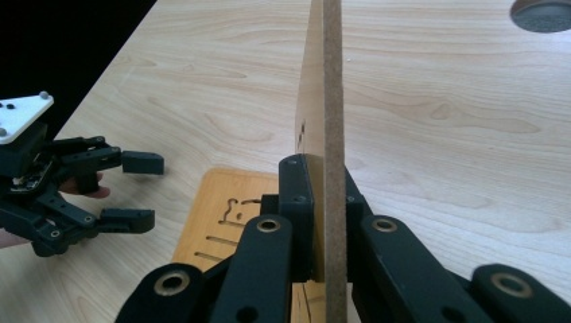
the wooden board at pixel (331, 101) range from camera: 7 cm
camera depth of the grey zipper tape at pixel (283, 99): not in frame
